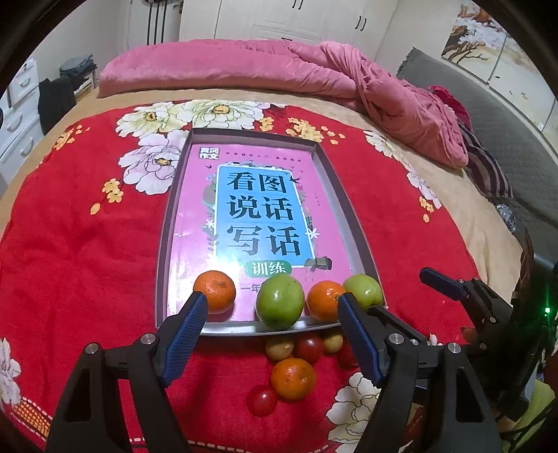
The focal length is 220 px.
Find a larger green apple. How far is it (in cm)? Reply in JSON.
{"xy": [279, 301], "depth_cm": 17.5}
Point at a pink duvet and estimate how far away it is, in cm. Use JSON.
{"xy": [334, 71], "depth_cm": 60.3}
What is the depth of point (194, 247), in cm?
22.3
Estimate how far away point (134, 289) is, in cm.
18.1
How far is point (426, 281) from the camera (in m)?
0.18
